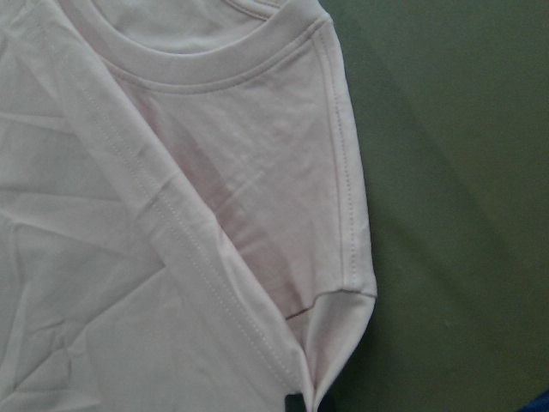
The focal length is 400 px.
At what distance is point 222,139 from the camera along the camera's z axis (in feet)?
0.719

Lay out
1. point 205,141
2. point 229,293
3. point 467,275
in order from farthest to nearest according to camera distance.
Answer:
point 205,141
point 467,275
point 229,293

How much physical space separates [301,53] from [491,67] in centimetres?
9.6

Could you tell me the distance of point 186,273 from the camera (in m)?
0.199

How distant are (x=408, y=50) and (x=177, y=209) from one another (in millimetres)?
143

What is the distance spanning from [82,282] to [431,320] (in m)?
0.191

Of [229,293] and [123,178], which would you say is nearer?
[229,293]

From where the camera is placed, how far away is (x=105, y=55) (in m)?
0.231

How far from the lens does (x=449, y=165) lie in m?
0.200

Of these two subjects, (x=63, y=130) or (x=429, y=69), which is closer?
(x=429, y=69)

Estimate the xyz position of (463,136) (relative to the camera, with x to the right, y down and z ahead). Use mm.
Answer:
(95, -35, 200)

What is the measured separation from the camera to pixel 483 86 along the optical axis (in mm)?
199

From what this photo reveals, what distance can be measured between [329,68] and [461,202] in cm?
9.6

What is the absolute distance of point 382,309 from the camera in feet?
0.669

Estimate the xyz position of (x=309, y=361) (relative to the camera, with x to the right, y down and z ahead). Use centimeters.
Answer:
(1.4, 6.4, 16.2)

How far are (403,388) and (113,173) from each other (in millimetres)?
192

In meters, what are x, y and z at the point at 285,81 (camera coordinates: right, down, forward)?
(0.005, -0.066, 0.213)

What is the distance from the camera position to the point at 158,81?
22.5 cm

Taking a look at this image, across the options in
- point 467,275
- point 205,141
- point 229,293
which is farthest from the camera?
point 205,141

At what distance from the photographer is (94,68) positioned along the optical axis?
0.741 feet

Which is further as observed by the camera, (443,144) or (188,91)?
(188,91)

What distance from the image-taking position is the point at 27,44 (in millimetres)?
240
